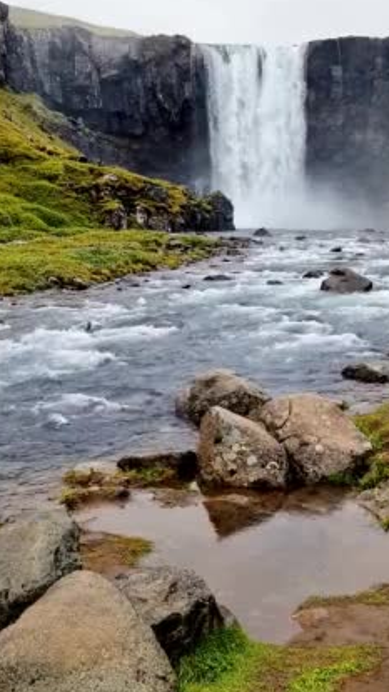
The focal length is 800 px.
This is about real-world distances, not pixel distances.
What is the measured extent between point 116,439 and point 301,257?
53.5 metres

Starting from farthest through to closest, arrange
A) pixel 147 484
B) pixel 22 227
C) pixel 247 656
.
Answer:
pixel 22 227
pixel 147 484
pixel 247 656

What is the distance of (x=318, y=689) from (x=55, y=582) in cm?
355

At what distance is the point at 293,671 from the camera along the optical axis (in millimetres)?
9740

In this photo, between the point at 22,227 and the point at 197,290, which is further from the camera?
the point at 22,227

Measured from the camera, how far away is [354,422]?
20.0 meters

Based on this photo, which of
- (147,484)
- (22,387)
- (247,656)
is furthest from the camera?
(22,387)

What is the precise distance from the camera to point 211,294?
156ft

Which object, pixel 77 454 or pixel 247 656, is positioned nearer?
pixel 247 656

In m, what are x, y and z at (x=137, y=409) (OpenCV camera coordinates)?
(-1.69, 1.90, 23.94)

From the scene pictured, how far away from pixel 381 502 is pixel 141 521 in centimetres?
462

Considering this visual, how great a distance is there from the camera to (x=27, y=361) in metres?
30.6

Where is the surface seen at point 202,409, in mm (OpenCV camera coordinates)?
(231, 1742, 21924)

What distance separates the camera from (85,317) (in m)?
40.2

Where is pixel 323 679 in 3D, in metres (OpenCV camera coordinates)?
(1.52, 3.96, 9.38)

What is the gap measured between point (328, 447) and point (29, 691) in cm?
996

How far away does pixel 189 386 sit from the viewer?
23.3 m

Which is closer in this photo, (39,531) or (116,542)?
(39,531)

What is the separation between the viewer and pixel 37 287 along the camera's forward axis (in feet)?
167

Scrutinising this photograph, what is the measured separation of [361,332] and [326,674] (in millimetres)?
26201

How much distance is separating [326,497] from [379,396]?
28.6 feet

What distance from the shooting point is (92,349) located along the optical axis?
32.5 m

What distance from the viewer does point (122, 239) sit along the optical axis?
2869 inches
